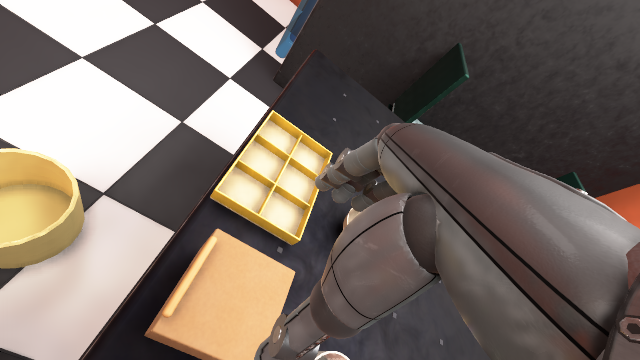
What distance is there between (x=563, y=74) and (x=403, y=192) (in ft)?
6.234

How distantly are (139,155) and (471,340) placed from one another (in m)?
1.385

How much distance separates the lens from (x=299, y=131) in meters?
0.645

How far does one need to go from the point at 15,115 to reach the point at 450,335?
1.625 meters

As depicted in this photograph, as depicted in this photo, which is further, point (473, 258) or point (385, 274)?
point (385, 274)

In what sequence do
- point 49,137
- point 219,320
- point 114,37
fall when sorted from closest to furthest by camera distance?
point 219,320 < point 49,137 < point 114,37

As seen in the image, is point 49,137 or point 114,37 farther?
point 114,37

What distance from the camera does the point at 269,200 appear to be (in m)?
0.539

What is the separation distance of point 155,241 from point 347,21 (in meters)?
1.473

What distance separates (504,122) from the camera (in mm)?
1672

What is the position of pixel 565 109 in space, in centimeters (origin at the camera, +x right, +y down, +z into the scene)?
(141.1, -40.5, 152.6)

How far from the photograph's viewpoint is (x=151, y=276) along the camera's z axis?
382 mm

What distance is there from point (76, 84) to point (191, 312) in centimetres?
138.9

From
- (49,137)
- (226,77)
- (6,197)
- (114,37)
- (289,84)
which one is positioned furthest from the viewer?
(226,77)

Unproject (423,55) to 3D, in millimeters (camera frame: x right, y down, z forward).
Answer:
(595, -716, 1526)

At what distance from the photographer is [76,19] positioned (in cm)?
130.7

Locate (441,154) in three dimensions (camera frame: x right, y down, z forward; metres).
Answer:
(0.043, -0.009, 0.093)

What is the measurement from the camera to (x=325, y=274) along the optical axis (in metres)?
0.109

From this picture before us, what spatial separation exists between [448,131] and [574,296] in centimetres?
198.9

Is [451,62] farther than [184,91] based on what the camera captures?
No

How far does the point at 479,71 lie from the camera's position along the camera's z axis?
4.943 ft

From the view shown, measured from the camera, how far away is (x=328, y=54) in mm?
1668

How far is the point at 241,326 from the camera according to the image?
319 mm
